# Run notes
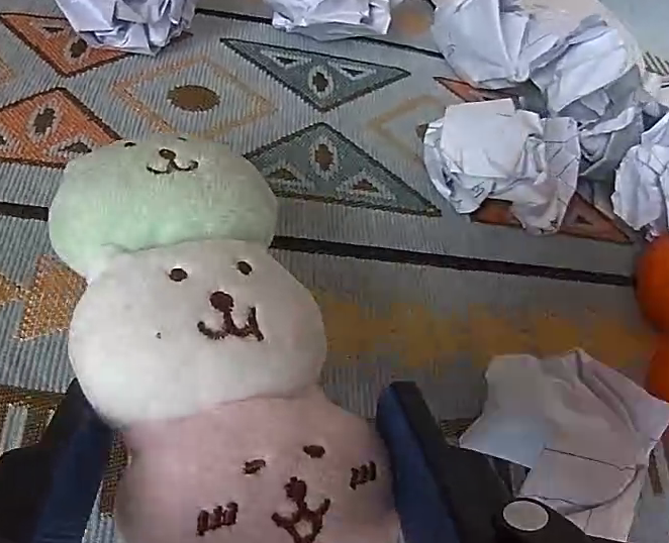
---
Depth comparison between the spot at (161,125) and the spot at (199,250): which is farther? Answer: spot at (161,125)
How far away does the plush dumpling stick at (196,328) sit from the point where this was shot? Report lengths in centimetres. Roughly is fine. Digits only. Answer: 11
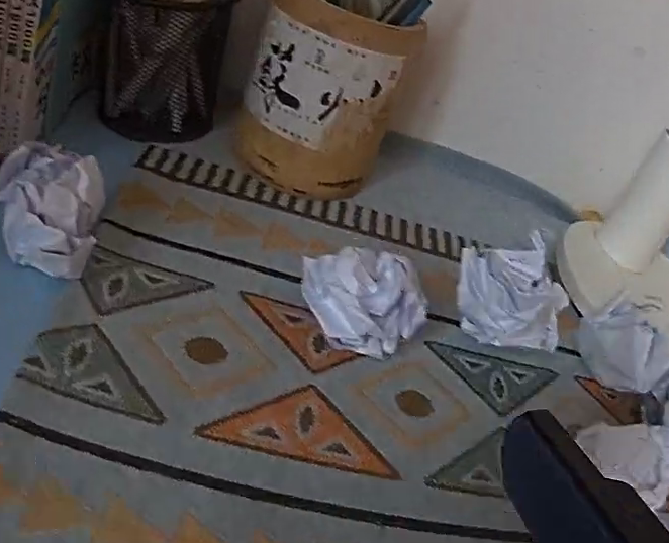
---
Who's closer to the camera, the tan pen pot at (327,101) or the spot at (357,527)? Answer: spot at (357,527)
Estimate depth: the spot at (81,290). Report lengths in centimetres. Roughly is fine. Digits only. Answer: 27
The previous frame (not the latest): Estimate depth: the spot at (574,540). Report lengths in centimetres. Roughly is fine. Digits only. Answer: 8
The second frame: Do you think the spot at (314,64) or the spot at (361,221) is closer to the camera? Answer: spot at (314,64)
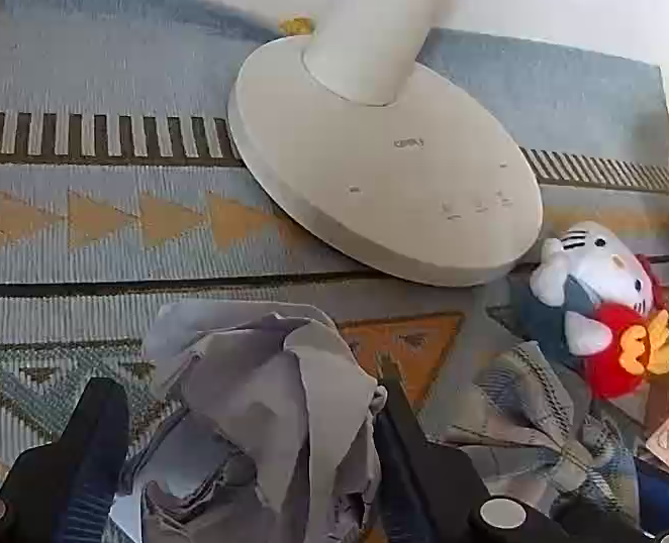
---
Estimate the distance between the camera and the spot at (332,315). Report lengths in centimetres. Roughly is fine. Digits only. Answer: 22
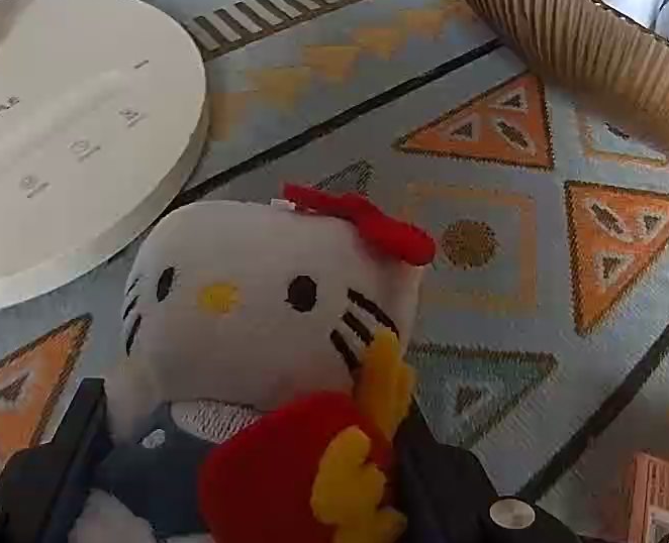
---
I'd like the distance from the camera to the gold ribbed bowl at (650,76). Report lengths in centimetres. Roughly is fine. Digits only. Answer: 15
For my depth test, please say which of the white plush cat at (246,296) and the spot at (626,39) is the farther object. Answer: spot at (626,39)
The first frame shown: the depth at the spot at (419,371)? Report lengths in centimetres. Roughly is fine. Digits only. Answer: 18
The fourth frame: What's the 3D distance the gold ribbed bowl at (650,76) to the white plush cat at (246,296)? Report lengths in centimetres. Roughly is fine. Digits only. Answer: 13
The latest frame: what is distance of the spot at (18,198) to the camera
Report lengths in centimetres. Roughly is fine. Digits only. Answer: 16
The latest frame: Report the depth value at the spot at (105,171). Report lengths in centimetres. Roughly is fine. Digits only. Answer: 17
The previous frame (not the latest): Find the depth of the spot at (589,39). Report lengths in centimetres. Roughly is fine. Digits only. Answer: 43
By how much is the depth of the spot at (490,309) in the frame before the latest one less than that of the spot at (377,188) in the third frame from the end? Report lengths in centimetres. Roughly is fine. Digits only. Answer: 17
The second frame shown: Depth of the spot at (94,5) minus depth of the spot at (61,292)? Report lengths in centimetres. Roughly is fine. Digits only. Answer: 8
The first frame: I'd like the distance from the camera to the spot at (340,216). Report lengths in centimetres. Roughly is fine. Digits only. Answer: 21
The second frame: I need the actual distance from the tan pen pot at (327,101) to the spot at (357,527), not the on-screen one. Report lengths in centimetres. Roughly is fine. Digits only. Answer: 23
